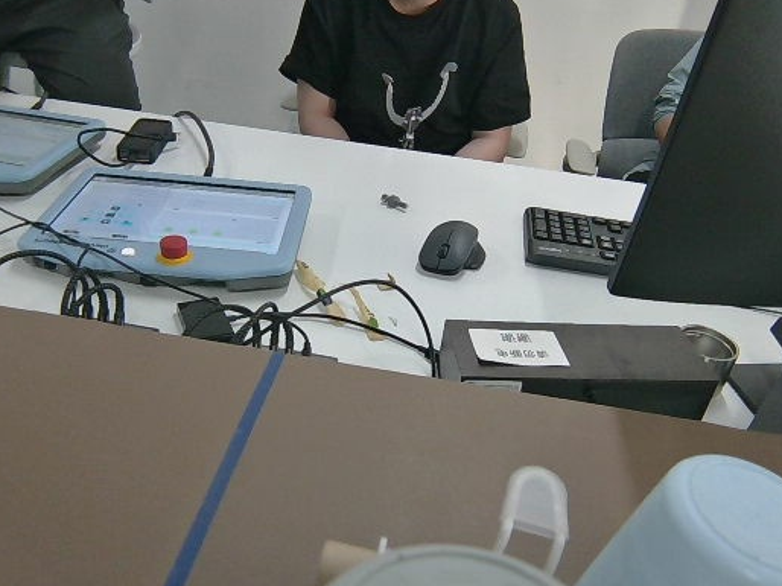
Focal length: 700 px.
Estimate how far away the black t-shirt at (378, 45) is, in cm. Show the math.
Real size ≈ 48.4 cm
Opposite edges: (297, 34), (523, 65)
Apparent size = √((523 - 297)² + (65 - 34)²) = 228 px
Distance from the camera = focal length · real size / apparent size = 700 · 48.4 / 228 = 148.6 cm
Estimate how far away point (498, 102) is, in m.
1.484
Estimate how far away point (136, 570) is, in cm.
36.2
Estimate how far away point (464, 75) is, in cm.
146.4
